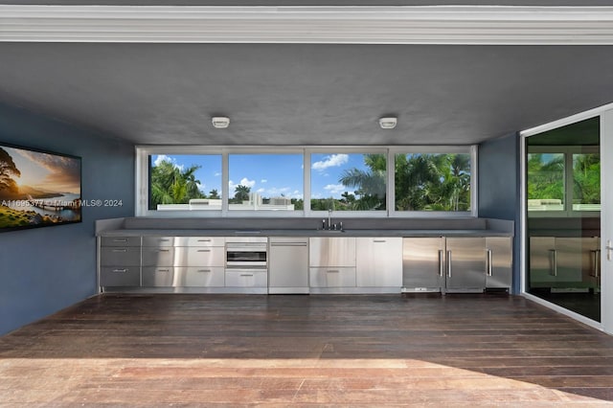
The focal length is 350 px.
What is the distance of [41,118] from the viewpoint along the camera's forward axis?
3830 millimetres

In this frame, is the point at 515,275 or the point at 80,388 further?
the point at 515,275

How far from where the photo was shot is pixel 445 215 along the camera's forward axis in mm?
5789

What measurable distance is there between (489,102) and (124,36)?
9.97 feet

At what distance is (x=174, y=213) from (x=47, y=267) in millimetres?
2106

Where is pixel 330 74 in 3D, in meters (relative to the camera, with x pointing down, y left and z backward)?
(-0.94, -0.18, -2.55)

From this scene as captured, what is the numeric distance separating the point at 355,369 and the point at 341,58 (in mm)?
2245

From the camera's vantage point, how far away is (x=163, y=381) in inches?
98.3

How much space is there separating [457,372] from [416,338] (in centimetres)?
67

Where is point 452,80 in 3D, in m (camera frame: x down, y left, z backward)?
(-0.94, -1.12, -2.69)

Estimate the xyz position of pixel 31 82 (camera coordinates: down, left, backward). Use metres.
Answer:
(-0.95, 2.16, -2.75)

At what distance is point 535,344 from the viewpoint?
10.3 feet

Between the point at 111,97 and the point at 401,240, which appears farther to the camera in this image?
the point at 401,240

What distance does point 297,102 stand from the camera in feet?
10.9

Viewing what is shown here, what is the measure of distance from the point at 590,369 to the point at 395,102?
2653mm

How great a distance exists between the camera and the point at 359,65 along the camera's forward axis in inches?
94.3

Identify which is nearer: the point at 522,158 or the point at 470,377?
the point at 470,377

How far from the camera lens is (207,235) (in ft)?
16.4

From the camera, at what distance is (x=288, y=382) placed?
2.48 m

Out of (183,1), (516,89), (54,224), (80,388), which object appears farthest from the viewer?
(54,224)

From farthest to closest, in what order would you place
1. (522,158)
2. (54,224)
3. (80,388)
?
(522,158)
(54,224)
(80,388)

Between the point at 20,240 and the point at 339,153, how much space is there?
14.0ft

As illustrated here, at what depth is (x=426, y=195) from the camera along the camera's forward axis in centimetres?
581
